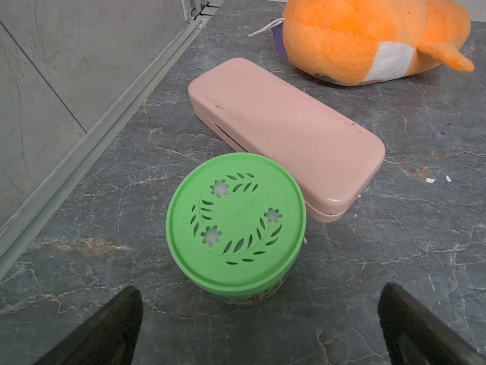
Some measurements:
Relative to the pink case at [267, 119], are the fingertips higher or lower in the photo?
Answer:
Lower.
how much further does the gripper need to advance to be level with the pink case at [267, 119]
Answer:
12.4 cm.
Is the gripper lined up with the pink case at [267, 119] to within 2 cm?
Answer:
No.
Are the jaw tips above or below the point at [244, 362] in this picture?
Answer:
Above.
